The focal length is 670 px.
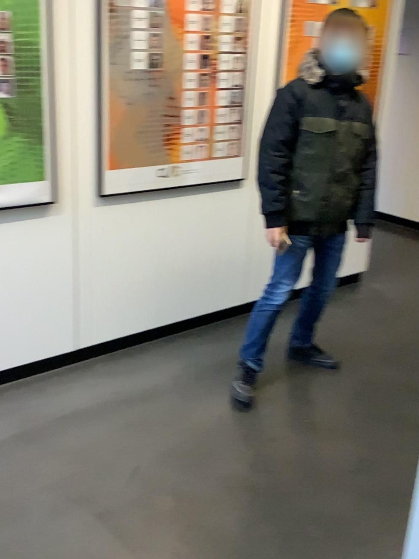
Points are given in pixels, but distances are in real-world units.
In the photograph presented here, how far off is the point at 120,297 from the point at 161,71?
45.1 inches

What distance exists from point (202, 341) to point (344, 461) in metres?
1.21

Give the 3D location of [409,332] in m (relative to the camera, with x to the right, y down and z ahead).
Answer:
(1.16, 0.30, 3.89)

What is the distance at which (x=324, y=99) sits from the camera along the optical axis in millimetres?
2868

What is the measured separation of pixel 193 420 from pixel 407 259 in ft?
8.84

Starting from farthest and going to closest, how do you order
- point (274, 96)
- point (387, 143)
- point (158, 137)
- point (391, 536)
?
1. point (387, 143)
2. point (158, 137)
3. point (274, 96)
4. point (391, 536)

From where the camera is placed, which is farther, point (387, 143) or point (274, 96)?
point (387, 143)

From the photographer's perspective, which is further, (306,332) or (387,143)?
(387,143)

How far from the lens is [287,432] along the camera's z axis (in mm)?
2883

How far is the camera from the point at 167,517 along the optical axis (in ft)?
7.69

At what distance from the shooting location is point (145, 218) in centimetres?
339

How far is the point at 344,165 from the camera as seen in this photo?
2.93m

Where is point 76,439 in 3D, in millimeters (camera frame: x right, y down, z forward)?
(-542, 649, 2750)

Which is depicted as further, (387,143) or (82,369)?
(387,143)

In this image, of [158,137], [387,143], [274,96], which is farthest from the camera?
[387,143]

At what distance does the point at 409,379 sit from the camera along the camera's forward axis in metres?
3.39

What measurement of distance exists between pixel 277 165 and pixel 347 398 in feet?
3.74

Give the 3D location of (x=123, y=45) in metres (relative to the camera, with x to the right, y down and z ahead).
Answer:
(-0.39, -1.06, 2.99)

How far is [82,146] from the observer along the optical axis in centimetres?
298

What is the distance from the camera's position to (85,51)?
9.38 feet

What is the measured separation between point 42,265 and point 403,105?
2581mm

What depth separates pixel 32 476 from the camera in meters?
2.50

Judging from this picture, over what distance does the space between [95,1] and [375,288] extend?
2660 mm
